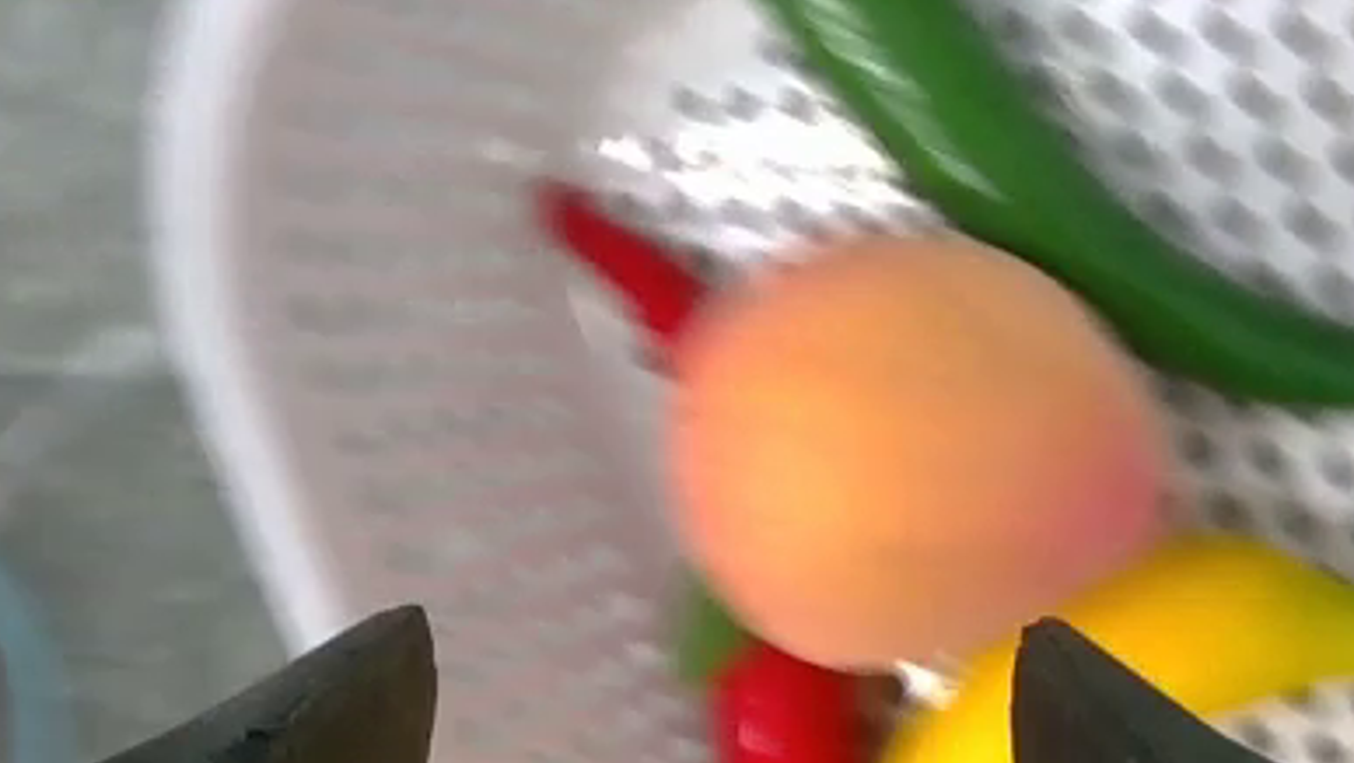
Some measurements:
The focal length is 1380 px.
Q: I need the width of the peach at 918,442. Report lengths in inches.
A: Approximately 3 in.
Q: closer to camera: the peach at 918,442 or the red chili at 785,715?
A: The peach.
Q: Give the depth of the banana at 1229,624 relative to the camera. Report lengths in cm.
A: Approximately 23 cm.
